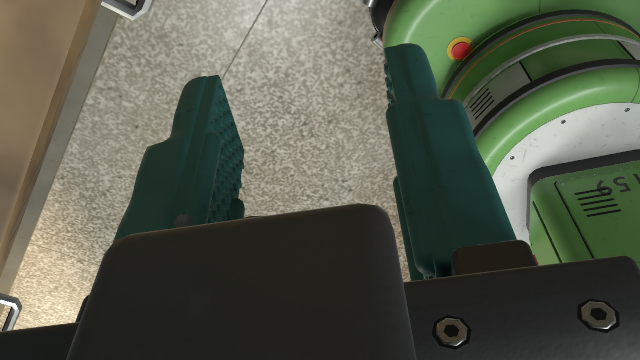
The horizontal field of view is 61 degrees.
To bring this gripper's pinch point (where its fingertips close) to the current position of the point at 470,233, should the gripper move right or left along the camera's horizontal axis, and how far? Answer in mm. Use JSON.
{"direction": "right", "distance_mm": 28}

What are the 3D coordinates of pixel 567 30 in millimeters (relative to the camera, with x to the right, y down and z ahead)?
(391, -236, 856)

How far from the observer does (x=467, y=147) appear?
0.11 m

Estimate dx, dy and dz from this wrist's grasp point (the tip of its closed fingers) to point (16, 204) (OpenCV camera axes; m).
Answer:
(-0.217, 0.040, 0.237)

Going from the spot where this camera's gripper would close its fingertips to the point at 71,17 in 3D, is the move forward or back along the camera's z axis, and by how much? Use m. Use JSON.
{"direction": "forward", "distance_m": 0.143}

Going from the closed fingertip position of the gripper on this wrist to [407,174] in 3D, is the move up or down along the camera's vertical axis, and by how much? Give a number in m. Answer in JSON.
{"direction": "down", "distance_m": 0.021}

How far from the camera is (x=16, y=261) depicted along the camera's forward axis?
144.6 cm

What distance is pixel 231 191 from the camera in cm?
14.3

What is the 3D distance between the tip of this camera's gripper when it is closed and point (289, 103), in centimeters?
120.9

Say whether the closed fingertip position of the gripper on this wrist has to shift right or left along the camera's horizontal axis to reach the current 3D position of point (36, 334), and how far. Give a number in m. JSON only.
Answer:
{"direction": "left", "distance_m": 0.038}

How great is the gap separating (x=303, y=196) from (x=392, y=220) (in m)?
0.29

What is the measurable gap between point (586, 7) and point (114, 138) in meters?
1.11

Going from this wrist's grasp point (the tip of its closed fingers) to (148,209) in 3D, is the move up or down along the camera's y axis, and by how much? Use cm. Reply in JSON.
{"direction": "down", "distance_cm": 2.8}

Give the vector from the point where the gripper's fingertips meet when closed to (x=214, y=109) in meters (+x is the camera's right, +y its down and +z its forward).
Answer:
(-0.024, 0.004, -0.017)

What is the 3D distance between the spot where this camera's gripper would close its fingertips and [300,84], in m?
1.18

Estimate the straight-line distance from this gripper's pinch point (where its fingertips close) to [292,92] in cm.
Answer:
119.1

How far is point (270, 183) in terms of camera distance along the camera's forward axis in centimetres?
152.7

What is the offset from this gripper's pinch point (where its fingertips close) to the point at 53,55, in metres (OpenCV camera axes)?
(-0.152, -0.050, 0.158)

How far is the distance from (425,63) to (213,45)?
1171mm

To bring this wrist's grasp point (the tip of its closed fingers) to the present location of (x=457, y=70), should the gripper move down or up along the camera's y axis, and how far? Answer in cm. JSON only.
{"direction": "up", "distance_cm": 17.2}
